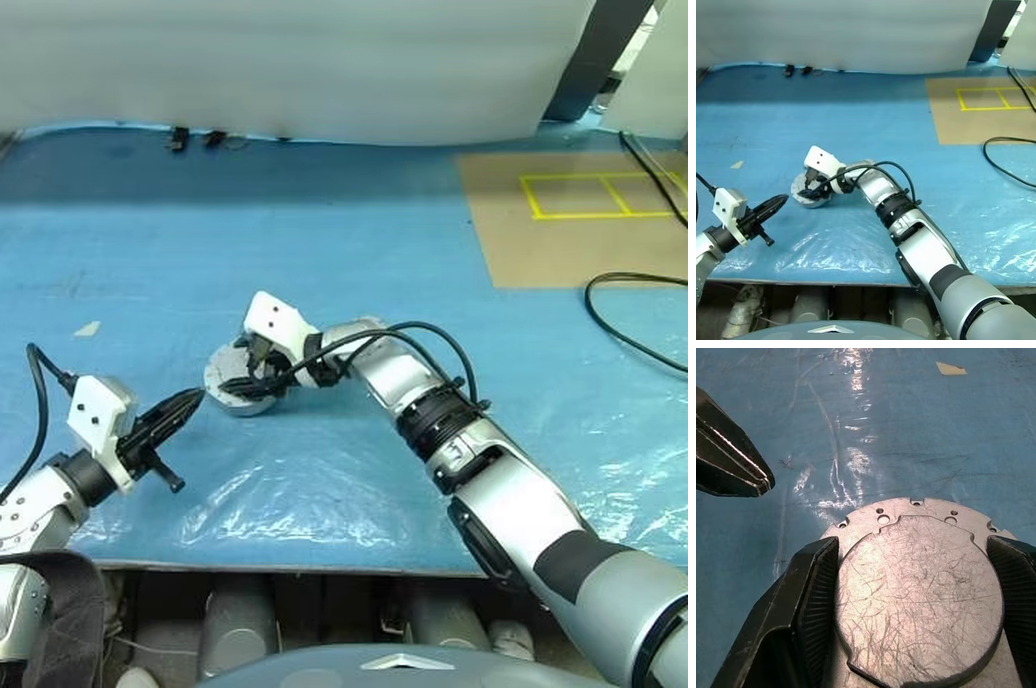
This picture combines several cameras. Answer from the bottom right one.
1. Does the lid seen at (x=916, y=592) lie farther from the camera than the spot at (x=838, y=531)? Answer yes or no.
no
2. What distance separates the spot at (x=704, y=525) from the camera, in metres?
Approximately 0.173 metres.
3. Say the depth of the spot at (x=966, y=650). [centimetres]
7.1 centimetres or so.
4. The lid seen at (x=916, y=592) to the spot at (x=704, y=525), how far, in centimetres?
Close to 14.5 centimetres.
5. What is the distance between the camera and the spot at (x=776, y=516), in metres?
Maybe 0.173 metres.
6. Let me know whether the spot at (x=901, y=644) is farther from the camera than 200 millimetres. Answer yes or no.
no
